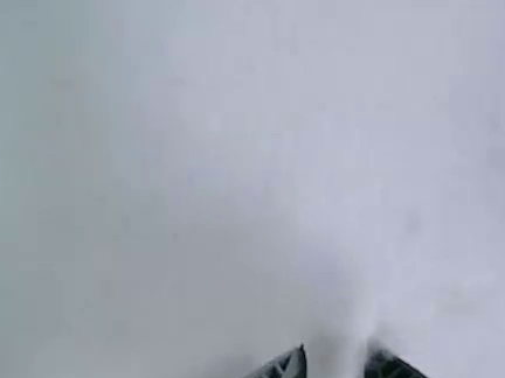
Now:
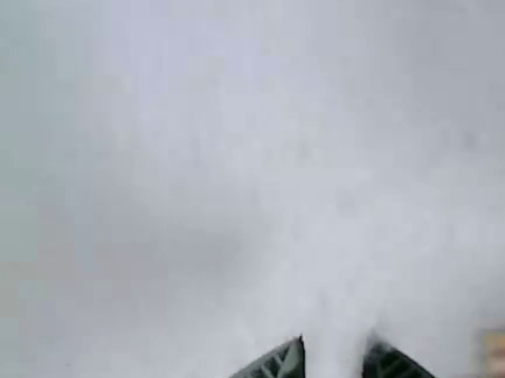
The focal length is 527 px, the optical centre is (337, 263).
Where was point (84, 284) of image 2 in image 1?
[62, 307]
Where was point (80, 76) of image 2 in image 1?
[139, 22]
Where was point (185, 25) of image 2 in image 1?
out of view
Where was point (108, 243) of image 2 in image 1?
[112, 261]
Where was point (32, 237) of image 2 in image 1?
[5, 222]
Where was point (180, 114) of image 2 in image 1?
[266, 118]
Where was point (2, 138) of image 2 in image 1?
[3, 73]
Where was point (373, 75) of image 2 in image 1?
out of view
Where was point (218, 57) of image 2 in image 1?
[341, 57]
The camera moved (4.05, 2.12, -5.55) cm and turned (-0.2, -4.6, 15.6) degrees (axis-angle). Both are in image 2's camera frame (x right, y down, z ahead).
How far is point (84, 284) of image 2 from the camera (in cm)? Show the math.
Match in image 1: (62, 307)
Lens distortion: small
Corrected for the turn = (62, 307) rotated by (0.2, 4.6, -15.6) degrees = (134, 368)
Disparity in y = 368 − 284 = 84 px
Pixels from centre = 368 − 263 = 105 px
Depth = (focal length × move down − pixels from centre × move ahead) / disparity = (527 × 2.12 − 105 × (-5.55)) / 84 = (1117.24 − (-582.75)) / 84 = 1699.99 / 84 = 20.2 cm
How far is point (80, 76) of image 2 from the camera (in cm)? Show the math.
Match in image 1: (139, 22)
Lens distortion: small
Corrected for the turn = (139, 22) rotated by (0.2, 4.6, -15.6) degrees = (130, 82)
Disparity in x = 130 − 80 = 50 px
Pixels from centre = 130 − 337 = -207 px
Depth = (focal length × move right − pixels from centre × move ahead) / disparity = (527 × 4.05 − (-207) × (-5.55)) / 50 = (2134.35 − 1148.85) / 50 = 985.5 / 50 = 19.7 cm
